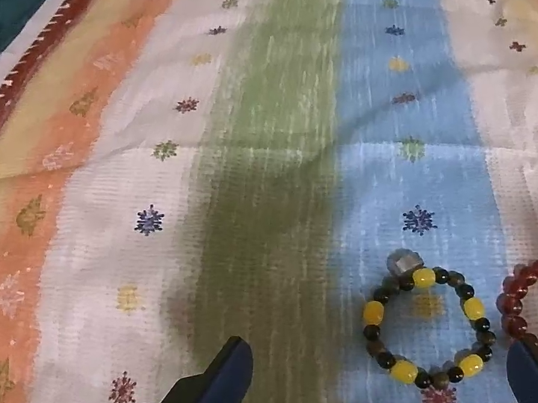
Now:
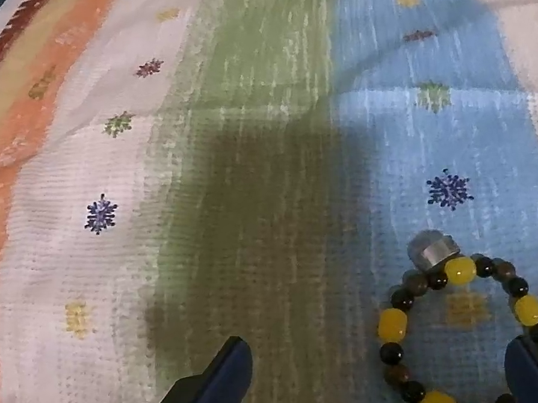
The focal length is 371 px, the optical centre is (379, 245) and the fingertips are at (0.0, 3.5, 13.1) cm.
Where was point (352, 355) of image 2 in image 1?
[344, 332]
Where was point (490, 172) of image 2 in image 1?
[450, 208]
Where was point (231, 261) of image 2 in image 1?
[259, 262]
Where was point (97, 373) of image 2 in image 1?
[142, 342]
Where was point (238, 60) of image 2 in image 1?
[262, 109]
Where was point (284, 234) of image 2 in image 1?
[298, 245]
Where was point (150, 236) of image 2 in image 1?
[194, 240]
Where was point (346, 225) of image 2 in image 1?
[343, 242]
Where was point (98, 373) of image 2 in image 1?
[143, 342]
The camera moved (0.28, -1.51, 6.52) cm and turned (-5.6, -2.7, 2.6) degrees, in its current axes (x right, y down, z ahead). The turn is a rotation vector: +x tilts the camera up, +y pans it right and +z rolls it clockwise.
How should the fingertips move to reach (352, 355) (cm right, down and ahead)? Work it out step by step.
Match in image 1: (344, 332)
Lens distortion: small
Without the rotation = (344, 332) rotated by (5.6, 2.7, -2.6) degrees = (365, 295)
Parallax in y = 295 − 355 = -60 px
Pixels from centre = 295 − 245 = 50 px
Depth = (focal length × move down − pixels from centre × move ahead) / parallax = (371 × (-1.51) − 50 × 6.52) / (-60) = (-560.21 − 326) / (-60) = -886.21 / (-60) = 14.8 cm
Right of the camera ≈ -1.1 cm
Down from the camera ≈ 4.6 cm
Offset = (right, down, depth) − fingertips = (-1.1, 4.6, 14.8) − (0.0, 3.5, 13.1) = (-1.1, 1.1, 1.7) cm
Between the fingers? maybe
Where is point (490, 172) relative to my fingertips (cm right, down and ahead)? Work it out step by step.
Match in image 1: (450, 208)
Lens distortion: too large to triangulate
Depth by eye ≈ 18.2 cm
Right of the camera ≈ 5.7 cm
Down from the camera ≈ -3.8 cm
Offset = (right, down, depth) − fingertips = (5.7, -3.8, 18.2) − (0.0, 3.5, 13.1) = (5.7, -7.3, 5.1) cm
Between the fingers? no
